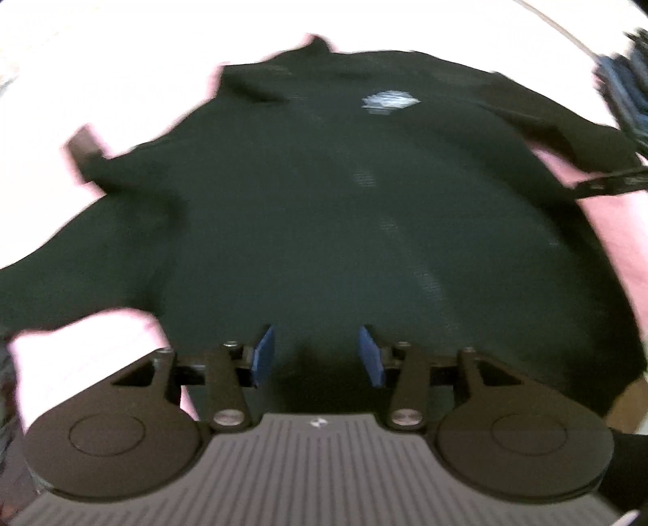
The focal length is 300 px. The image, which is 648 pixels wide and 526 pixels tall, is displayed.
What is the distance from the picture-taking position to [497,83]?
387 millimetres

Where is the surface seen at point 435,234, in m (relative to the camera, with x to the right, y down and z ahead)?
(0.113, -0.040, 0.302)

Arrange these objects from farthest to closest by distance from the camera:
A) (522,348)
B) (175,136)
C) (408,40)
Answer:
(408,40)
(175,136)
(522,348)

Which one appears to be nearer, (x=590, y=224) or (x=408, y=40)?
(x=590, y=224)

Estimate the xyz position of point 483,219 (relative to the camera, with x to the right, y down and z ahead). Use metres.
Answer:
(0.174, -0.059, 0.306)

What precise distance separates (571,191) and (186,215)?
0.486m

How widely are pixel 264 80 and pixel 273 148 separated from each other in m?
0.135

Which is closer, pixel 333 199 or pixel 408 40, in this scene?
pixel 333 199

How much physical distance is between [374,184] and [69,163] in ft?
1.773

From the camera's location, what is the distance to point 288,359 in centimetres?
27.5

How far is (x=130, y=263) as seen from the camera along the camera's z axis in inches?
12.16

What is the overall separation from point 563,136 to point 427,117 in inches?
10.03

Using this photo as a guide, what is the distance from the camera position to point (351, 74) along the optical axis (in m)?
0.384

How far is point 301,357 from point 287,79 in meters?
0.367

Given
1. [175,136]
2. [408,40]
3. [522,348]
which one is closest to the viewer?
[522,348]

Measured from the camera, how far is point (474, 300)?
279mm

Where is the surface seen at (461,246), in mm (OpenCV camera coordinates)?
(141, -29, 296)

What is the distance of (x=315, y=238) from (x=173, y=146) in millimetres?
239

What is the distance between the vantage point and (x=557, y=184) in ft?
1.007

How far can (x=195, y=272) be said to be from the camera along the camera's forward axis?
306mm

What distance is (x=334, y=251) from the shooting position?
0.992 ft

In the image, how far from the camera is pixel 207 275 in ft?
1.000

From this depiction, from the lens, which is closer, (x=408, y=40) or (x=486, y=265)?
(x=486, y=265)
